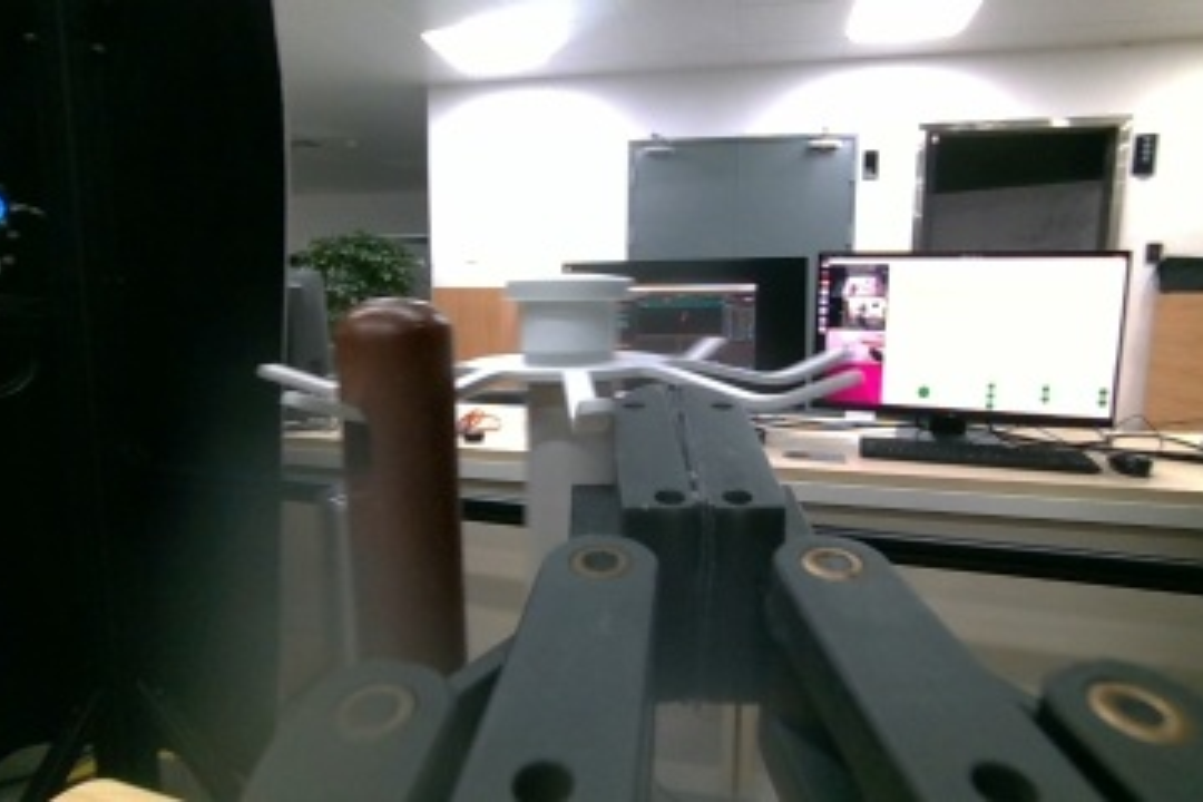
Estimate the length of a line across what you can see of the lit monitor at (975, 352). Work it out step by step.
Actual size ≈ 33.8 cm
Edges: (975, 255), (975, 416)
Size in the image = 416 - 255 = 161 px
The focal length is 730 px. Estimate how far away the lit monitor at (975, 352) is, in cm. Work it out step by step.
Depth = focal length · actual size / size in the image = 730 · 33.8 / 161 = 153.3 cm
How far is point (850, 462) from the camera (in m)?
1.421
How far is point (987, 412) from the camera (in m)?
1.538
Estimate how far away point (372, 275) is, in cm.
488.9
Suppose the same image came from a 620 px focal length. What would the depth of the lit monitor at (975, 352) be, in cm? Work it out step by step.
Depth = focal length · actual size / size in the image = 620 · 33.8 / 161 = 130.2 cm
